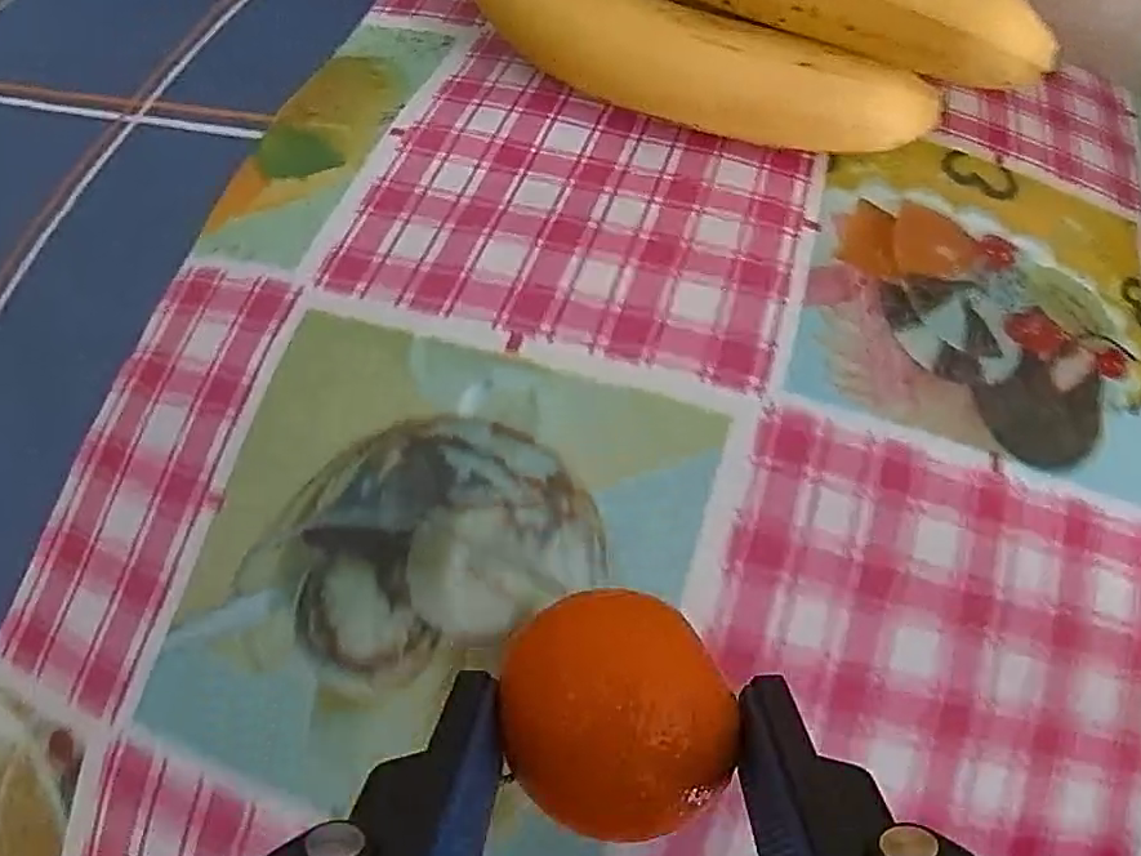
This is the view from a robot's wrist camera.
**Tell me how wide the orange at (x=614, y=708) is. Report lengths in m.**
Approx. 0.033 meters.

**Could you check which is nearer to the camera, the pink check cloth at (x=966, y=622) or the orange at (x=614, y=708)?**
The orange.

